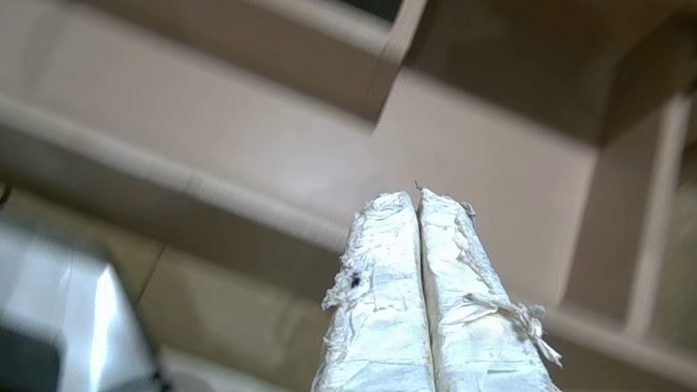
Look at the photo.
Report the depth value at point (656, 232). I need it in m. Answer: 0.473 m.
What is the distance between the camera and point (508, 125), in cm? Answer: 61.6 cm.
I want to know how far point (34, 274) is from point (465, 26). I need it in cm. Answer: 53.2 cm.
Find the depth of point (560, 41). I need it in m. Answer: 0.668 m.
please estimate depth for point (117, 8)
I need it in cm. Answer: 56.9 cm.
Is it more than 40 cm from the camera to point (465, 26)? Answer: Yep.
